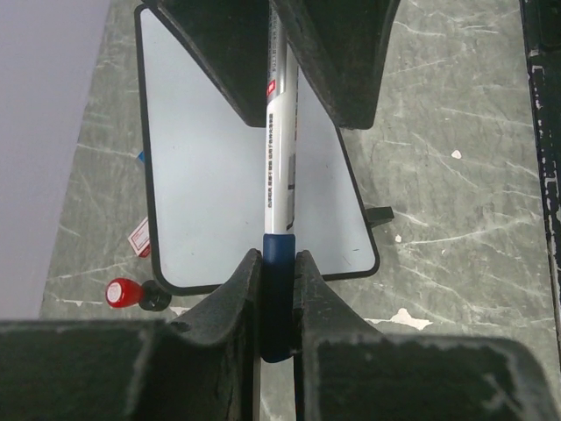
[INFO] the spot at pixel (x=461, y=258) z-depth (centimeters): 35.8
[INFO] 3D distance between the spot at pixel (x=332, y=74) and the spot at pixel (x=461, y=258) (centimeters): 32.0
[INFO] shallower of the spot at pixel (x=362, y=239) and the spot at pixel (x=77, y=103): spot at pixel (x=362, y=239)
